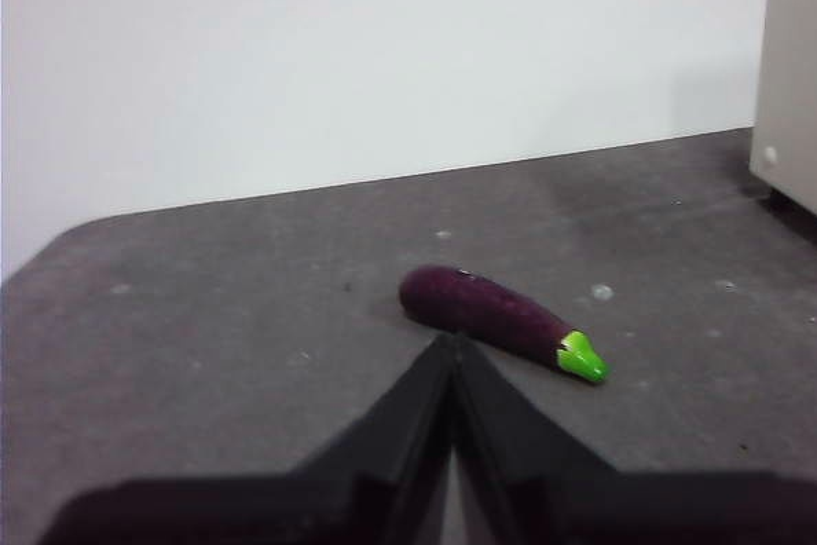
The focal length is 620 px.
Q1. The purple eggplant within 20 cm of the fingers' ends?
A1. Nope

